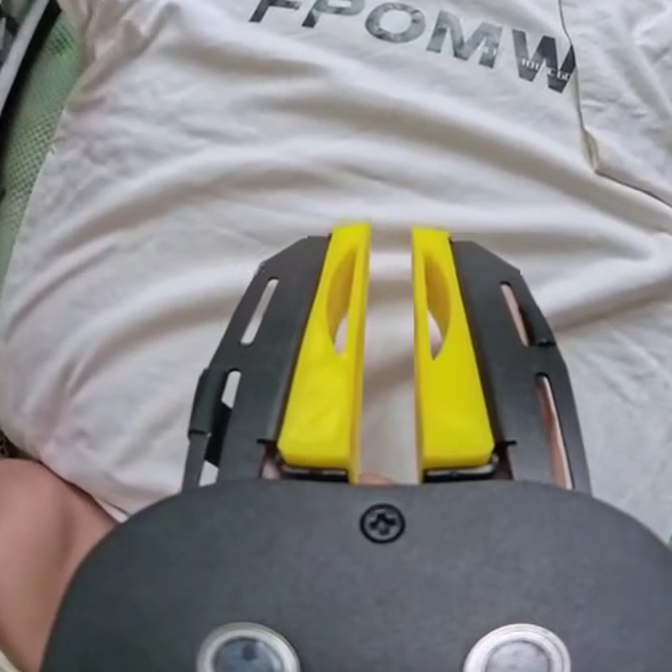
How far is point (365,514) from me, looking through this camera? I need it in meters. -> 0.054 m
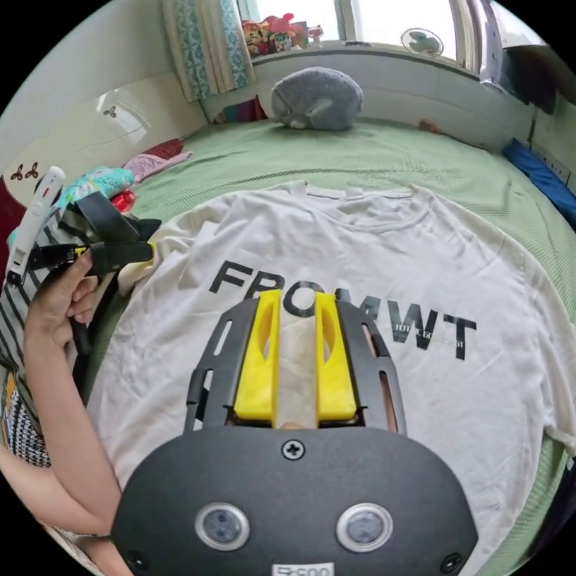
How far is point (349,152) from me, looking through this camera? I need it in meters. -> 0.511 m
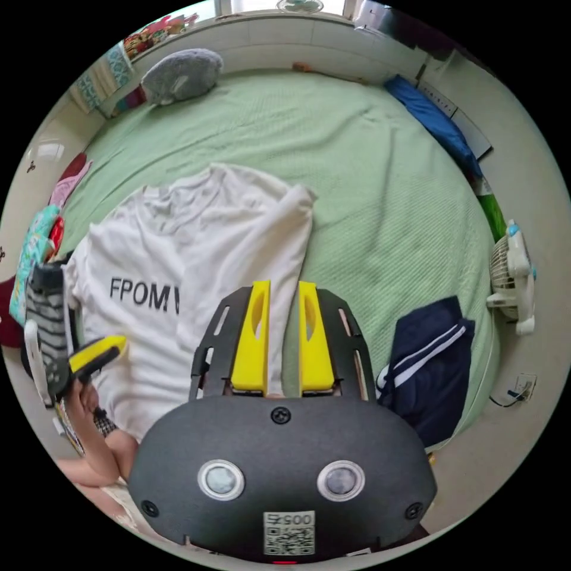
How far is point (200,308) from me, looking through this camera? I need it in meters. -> 0.235 m
